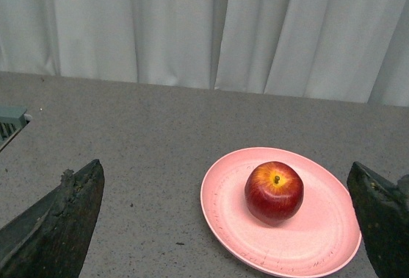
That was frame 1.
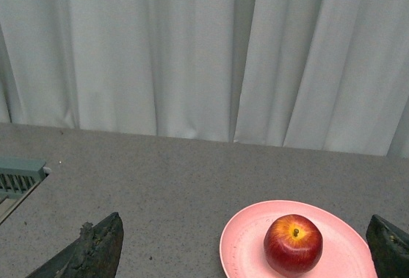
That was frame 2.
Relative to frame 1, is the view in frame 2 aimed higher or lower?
higher

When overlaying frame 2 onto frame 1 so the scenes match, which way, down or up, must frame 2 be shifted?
up

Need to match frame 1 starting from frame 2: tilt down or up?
down

